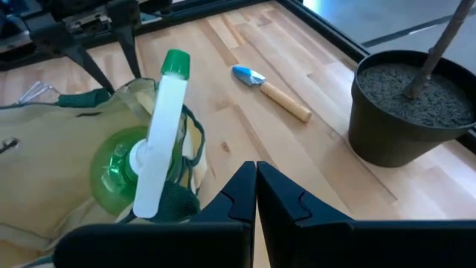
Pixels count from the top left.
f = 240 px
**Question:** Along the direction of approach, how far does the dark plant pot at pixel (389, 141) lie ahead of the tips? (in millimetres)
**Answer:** About 133 millimetres.

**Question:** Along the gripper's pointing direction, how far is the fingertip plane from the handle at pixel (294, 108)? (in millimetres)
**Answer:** Roughly 245 millimetres ahead of the tips.

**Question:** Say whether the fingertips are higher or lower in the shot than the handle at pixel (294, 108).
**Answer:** In the shot, the fingertips appear lower than the handle at pixel (294, 108).

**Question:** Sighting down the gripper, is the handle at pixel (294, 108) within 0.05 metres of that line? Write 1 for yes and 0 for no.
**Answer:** 0

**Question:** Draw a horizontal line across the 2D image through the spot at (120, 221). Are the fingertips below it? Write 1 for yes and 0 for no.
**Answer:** 0.

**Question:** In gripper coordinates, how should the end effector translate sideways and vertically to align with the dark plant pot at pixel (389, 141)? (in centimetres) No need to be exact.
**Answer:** It's 15 centimetres right and 4 centimetres down in the gripper's frame.

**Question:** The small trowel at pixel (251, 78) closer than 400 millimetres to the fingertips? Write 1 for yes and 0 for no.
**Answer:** 1

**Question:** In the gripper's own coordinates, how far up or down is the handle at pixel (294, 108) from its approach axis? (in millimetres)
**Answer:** The TCP, moving up or down in the gripper frame to center on the handle at pixel (294, 108), needs to go 34 millimetres down.

